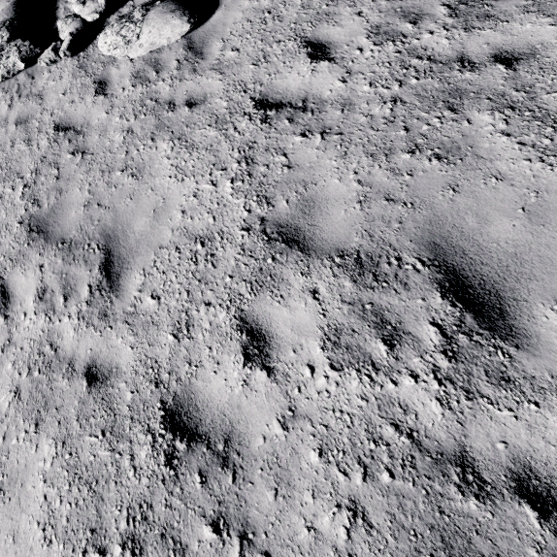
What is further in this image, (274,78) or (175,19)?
(175,19)

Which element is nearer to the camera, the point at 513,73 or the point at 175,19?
the point at 513,73

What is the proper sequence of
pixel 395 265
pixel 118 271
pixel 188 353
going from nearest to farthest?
1. pixel 395 265
2. pixel 188 353
3. pixel 118 271

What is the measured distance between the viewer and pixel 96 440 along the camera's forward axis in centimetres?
314

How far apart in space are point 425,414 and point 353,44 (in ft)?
15.2

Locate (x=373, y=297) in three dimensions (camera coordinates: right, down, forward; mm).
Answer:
(859, 174, 2839)

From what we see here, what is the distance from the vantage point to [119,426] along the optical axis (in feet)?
10.3

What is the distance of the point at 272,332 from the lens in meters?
3.03

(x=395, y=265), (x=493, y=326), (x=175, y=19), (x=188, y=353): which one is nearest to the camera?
(x=493, y=326)

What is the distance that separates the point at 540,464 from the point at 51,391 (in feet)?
15.4

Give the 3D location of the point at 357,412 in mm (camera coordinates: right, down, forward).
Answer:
(644, 1099, 2522)

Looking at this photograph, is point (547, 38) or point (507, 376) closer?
point (507, 376)

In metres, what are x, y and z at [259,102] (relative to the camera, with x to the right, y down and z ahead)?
(-0.27, -2.50, 4.47)

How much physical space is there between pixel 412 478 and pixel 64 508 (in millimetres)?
3203

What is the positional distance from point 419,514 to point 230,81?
5.64 meters

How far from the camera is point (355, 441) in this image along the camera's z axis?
8.02 ft

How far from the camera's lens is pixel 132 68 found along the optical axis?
18.9 ft

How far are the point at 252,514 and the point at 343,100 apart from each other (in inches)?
179

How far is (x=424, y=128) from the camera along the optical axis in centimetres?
346

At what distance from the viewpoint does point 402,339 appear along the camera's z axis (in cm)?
263

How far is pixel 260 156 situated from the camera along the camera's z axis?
4.02 metres

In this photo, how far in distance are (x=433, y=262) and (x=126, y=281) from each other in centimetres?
351

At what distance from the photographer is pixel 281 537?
7.54 ft
